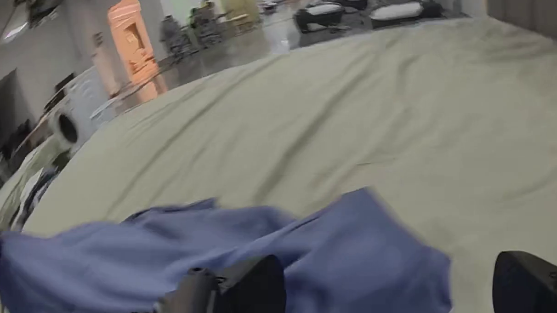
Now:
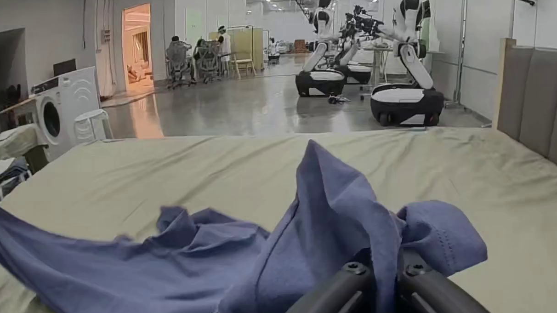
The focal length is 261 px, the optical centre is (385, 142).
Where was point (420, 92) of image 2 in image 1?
[418, 4]
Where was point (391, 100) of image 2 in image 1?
[389, 17]
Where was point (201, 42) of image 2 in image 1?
[195, 11]
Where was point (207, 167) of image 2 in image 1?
[218, 90]
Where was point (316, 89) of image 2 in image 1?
[316, 24]
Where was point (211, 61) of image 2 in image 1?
[207, 26]
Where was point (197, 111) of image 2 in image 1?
[206, 74]
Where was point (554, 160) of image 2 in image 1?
[541, 31]
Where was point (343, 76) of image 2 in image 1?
[340, 6]
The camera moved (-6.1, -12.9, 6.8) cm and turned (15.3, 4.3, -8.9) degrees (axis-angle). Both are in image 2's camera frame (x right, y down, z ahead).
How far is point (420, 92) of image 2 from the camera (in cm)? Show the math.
In image 1: (418, 4)
Lens distortion: too large to triangulate
Depth by eye ≈ 253.2 cm
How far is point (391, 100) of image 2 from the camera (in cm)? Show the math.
In image 1: (389, 17)
Lens distortion: too large to triangulate
Depth by eye ≈ 244.8 cm
